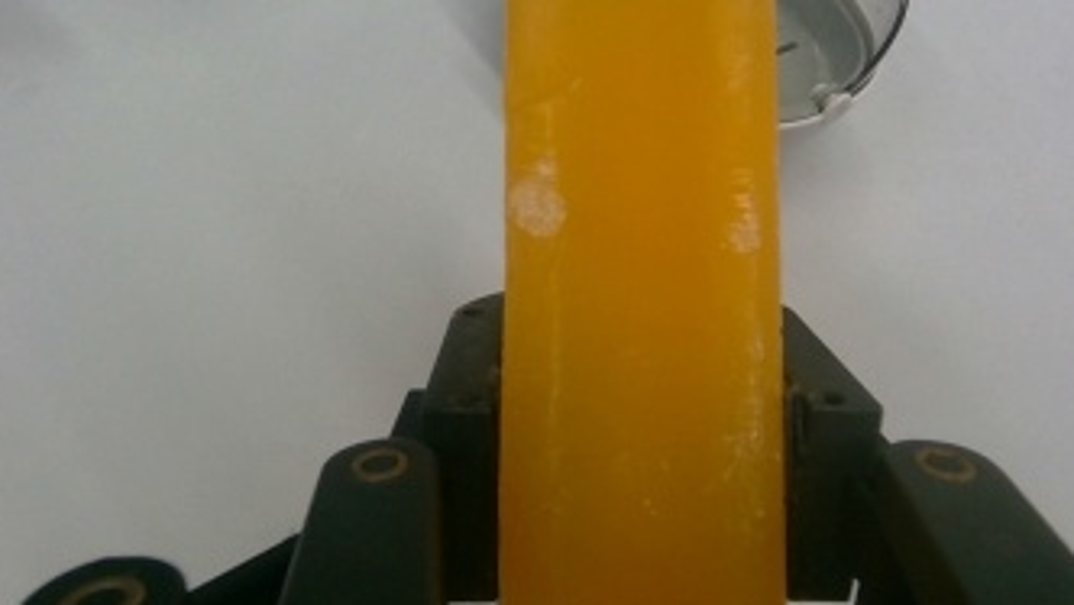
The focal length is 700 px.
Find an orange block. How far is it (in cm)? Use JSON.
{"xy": [642, 548], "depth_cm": 7.1}
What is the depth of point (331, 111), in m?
0.241
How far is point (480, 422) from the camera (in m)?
0.078
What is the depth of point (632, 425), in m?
0.072
